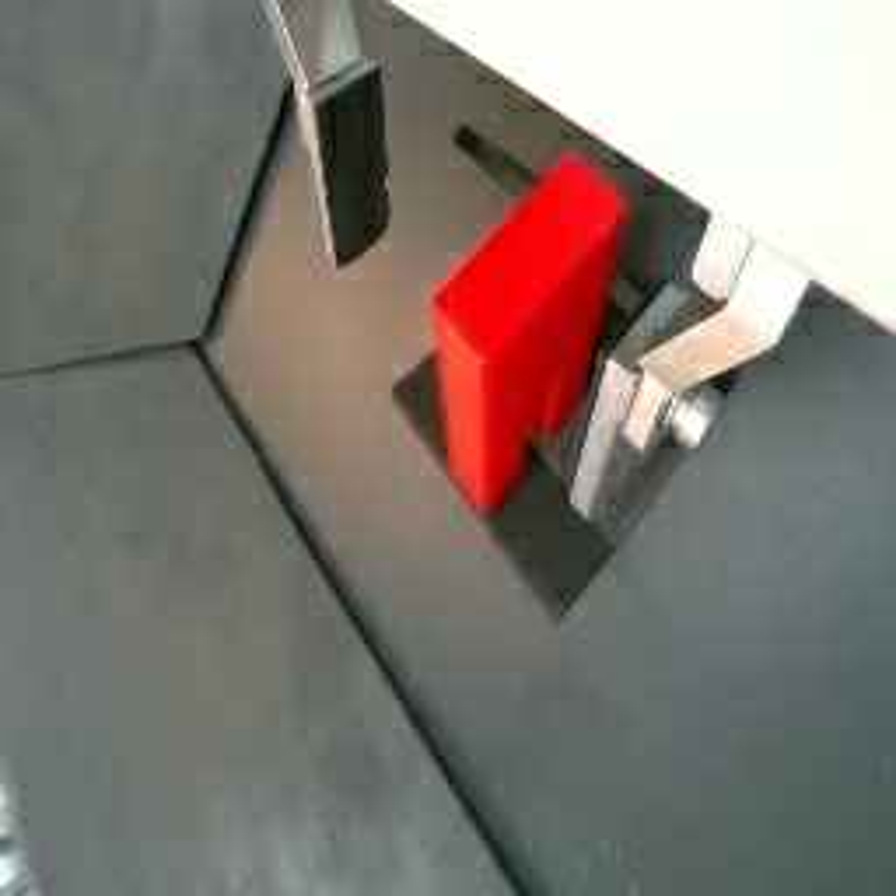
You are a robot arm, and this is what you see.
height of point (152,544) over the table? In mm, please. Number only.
64

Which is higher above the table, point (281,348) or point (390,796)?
point (390,796)

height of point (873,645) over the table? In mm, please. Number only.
0

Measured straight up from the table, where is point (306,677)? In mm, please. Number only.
36

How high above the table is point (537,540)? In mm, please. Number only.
28

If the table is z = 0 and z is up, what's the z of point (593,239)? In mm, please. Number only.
94

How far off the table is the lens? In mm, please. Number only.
264

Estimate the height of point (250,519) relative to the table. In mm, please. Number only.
23

